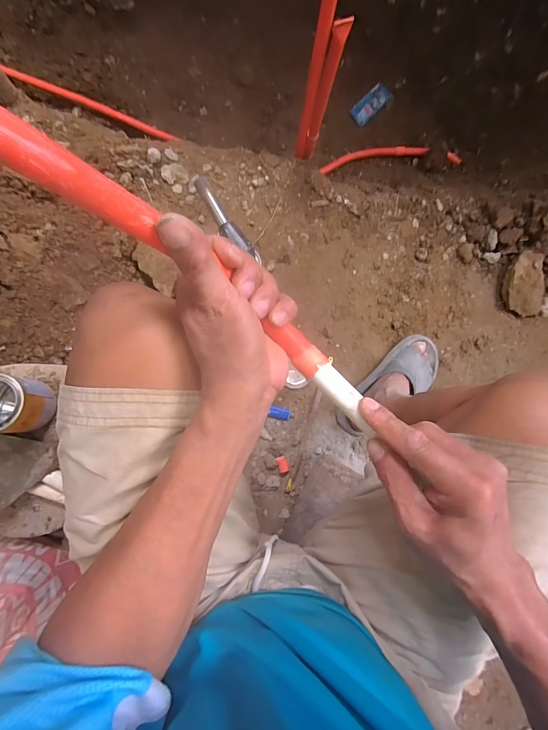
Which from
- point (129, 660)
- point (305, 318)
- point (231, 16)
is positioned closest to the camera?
point (129, 660)

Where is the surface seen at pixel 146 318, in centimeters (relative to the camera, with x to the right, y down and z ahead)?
(-9.3, -3.4, 25.5)

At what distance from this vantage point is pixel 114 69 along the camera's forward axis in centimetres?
101.5

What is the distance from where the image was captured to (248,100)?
1.027 m

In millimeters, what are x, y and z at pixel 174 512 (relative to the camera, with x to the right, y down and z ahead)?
(-69, 102, 242)

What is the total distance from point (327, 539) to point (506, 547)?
0.731 feet

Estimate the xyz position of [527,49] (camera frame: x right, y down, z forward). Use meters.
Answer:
(0.634, -0.792, 0.876)

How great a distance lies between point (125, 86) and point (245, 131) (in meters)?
0.373

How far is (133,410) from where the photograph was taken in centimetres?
25.0

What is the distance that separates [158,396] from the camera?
10.00 inches

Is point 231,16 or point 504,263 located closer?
point 504,263

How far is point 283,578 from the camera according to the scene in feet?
1.255

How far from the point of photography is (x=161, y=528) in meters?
0.240

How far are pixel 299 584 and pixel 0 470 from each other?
0.465m

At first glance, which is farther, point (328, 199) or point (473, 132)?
point (473, 132)

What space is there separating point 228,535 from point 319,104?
0.747 metres

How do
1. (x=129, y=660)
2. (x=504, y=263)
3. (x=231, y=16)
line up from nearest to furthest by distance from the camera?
(x=129, y=660) < (x=504, y=263) < (x=231, y=16)

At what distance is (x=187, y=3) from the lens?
0.954m

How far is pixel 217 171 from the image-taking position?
774mm

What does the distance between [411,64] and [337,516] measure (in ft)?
3.989

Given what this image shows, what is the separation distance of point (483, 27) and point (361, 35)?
0.308 m

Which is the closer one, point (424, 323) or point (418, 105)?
point (424, 323)

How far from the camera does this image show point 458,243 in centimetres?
86.6
